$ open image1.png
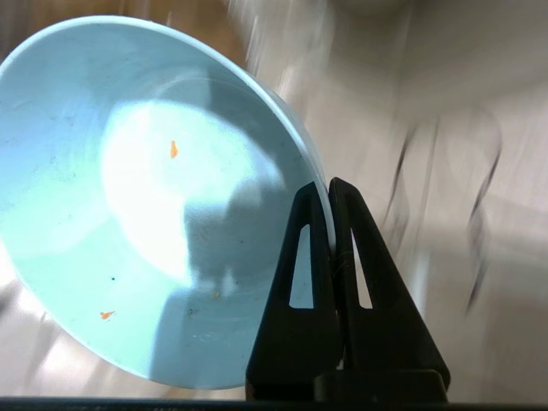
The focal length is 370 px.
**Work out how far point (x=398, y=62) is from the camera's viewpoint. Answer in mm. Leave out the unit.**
711

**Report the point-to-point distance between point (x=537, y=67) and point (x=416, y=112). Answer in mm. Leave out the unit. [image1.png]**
220

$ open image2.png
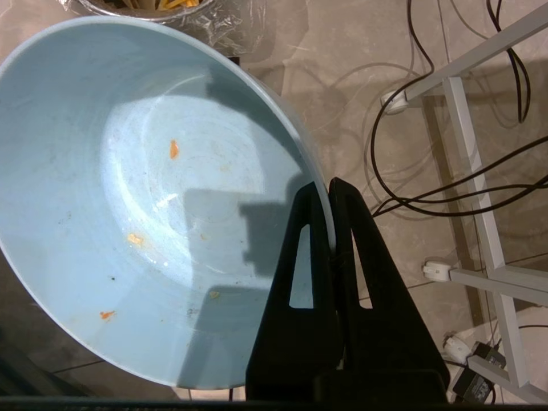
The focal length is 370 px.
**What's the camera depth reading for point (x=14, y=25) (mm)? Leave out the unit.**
604

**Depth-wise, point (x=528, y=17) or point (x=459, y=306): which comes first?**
point (x=528, y=17)

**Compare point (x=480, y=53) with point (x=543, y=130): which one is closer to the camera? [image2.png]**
point (x=480, y=53)

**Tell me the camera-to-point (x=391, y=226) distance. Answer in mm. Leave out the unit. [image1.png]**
718

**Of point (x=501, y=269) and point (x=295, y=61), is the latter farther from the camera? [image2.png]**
yes

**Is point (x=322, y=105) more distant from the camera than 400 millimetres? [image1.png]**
yes

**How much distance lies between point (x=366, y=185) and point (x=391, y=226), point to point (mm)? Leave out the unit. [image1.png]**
99

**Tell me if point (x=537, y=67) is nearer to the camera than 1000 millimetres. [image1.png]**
yes

